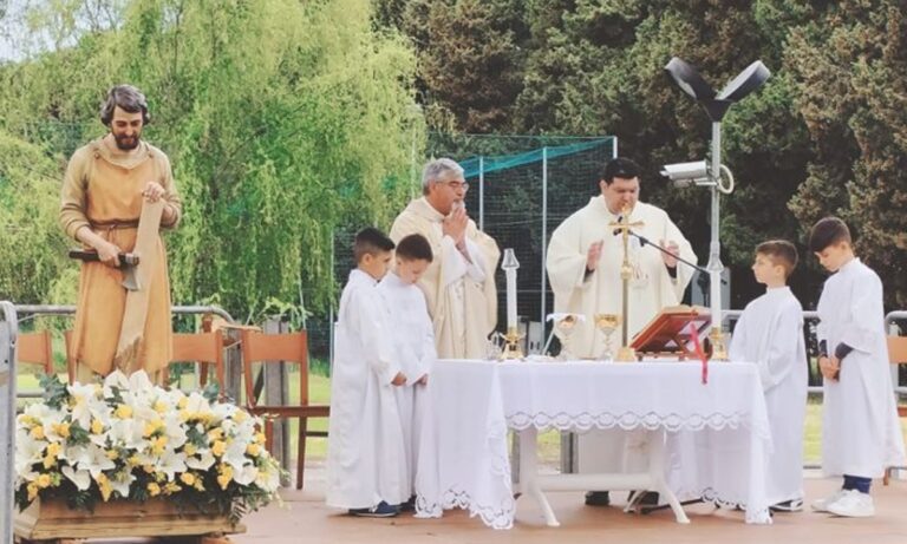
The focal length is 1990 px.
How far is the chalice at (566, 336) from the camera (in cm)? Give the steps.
Endpoints: (567, 314), (564, 358)
Real size ≈ 24.8 cm
Size in pixels = √((567 − 564)² + (358 − 314)²) = 44 px
Distance from the camera = focal length × real size / size in pixels = 1990 × 24.8 / 44 = 1121.6 cm
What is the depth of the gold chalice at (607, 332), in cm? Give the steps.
Endpoints: (607, 313), (607, 360)
Real size ≈ 25.1 cm
Size in pixels = 360 − 313 = 47 px
Distance from the camera = focal length × real size / size in pixels = 1990 × 25.1 / 47 = 1062.7 cm
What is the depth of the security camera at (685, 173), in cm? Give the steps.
Endpoints: (660, 173), (710, 167)
Real size ≈ 27.8 cm
Size in pixels = √((710 − 660)² + (173 − 167)²) = 50 px
Distance from the camera = focal length × real size / size in pixels = 1990 × 27.8 / 50 = 1106.4 cm
